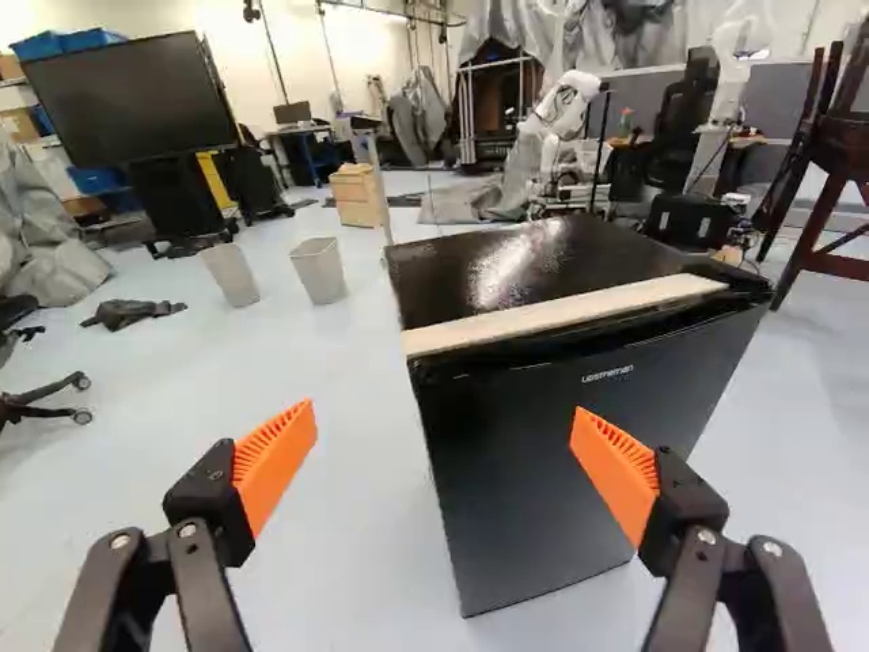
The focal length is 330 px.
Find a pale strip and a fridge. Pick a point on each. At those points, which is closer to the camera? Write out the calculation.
Pale strip: at (570, 314), depth ≈ 39.8 cm
Fridge: at (523, 469), depth ≈ 47.3 cm
Compare the depths: 39.8 < 47.3
Closer to the camera: pale strip
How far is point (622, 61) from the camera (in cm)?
302.1
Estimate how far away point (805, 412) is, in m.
1.165
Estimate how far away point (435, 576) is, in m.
0.839
